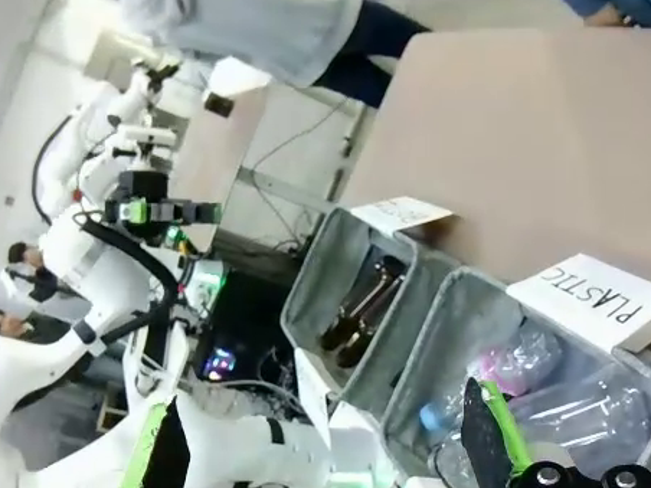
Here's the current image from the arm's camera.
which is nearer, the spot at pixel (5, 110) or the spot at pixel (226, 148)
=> The spot at pixel (226, 148)
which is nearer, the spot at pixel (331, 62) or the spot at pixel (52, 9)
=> The spot at pixel (331, 62)
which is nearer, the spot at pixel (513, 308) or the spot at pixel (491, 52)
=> The spot at pixel (513, 308)
